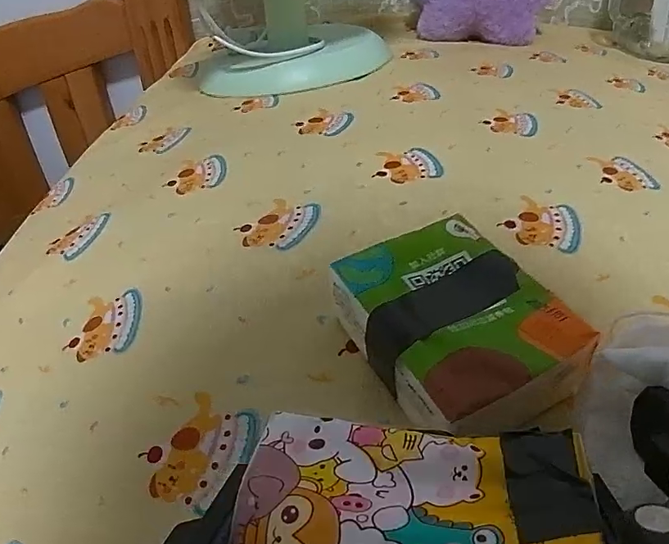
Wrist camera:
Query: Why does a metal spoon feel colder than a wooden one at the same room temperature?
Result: Metal conducts heat away from your hand faster than wood does.
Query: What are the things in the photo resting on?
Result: A table with a patterned yellow cloth
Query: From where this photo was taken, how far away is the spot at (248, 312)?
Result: 7.3 inches
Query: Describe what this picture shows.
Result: A green pack and a colourful cartoon-printed pack, both with black tape on them, sit on a table covered by a yellow cloth, with a pale green lamp-like base and a fuzzy purple object behind them.
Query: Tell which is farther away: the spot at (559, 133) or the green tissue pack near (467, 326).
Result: the spot at (559, 133)
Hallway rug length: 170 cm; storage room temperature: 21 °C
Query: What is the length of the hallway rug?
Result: 170 cm
